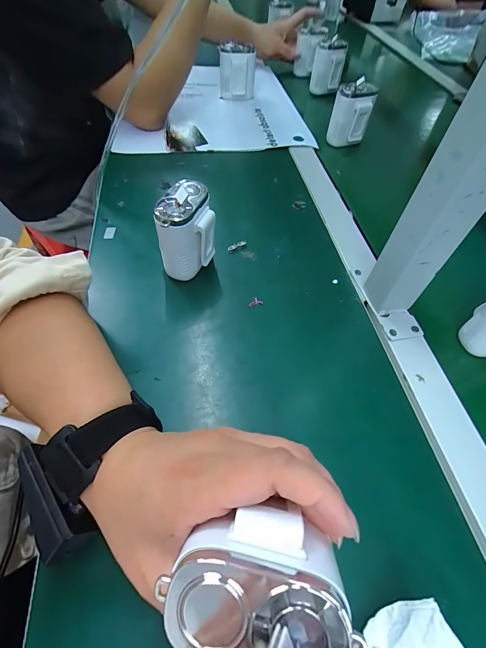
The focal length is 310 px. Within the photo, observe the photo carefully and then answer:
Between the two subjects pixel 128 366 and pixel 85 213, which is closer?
pixel 128 366

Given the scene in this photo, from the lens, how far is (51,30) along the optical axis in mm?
404

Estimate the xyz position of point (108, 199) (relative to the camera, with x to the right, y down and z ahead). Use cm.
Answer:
(-18.1, -16.7, 42.2)

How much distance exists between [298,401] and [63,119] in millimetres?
611

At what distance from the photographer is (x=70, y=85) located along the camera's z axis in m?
0.543

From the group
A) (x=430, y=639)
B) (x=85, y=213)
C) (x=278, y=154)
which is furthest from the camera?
(x=85, y=213)

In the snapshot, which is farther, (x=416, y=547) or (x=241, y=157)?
(x=241, y=157)

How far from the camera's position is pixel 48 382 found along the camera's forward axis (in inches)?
8.14

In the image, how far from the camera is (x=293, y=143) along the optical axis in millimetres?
539

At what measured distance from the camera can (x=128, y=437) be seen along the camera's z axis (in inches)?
7.20

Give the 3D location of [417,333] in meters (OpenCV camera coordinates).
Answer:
(0.176, 0.009, 0.316)

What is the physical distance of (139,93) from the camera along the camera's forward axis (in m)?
0.411

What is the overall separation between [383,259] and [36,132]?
0.636m

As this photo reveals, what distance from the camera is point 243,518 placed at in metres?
0.128

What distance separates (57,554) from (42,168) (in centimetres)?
69.2

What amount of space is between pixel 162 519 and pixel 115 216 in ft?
1.245

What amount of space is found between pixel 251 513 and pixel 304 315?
0.233m

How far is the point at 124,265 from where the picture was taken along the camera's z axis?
0.372 meters

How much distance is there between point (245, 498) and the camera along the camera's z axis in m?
0.129

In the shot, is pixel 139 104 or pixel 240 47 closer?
pixel 139 104

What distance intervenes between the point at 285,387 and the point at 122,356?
6.24 inches

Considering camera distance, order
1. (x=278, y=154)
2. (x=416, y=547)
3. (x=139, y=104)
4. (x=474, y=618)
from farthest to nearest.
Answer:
(x=278, y=154), (x=139, y=104), (x=416, y=547), (x=474, y=618)

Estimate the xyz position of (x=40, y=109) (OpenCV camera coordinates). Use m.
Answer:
(-0.351, -0.371, 0.542)
